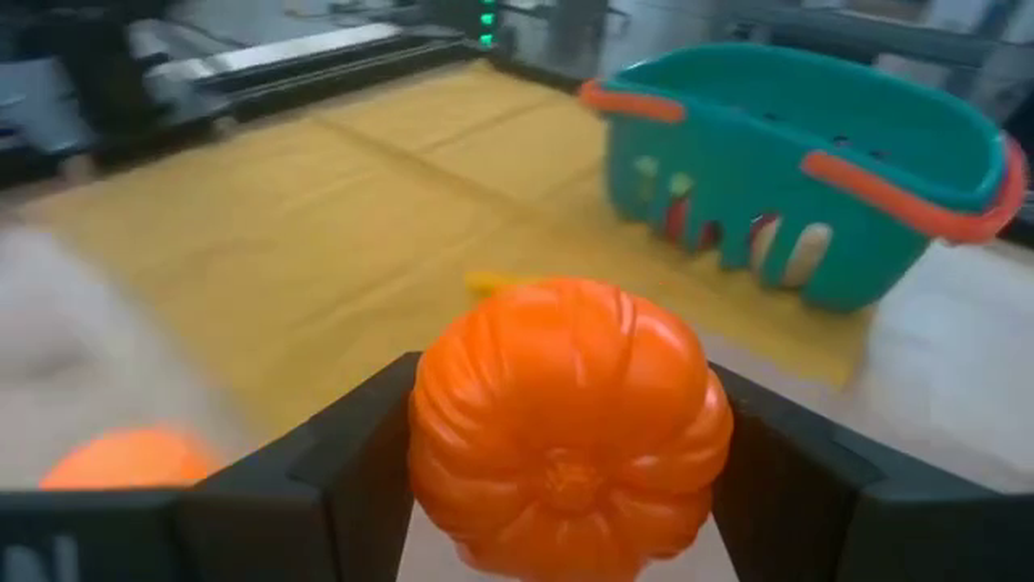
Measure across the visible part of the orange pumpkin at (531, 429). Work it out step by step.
True span ~ 5.0 cm
Opposite edges: (411, 429), (732, 429)
Apparent span = 732 - 411 = 321 px
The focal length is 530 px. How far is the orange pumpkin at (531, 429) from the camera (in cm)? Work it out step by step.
Depth = focal length * true span / apparent span = 530 * 5.0 / 321 = 8.3 cm
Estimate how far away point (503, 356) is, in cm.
7.9
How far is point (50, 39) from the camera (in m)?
0.350
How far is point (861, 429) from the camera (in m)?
0.255
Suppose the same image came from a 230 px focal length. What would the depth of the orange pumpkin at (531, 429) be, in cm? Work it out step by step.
Depth = focal length * true span / apparent span = 230 * 5.0 / 321 = 3.6 cm
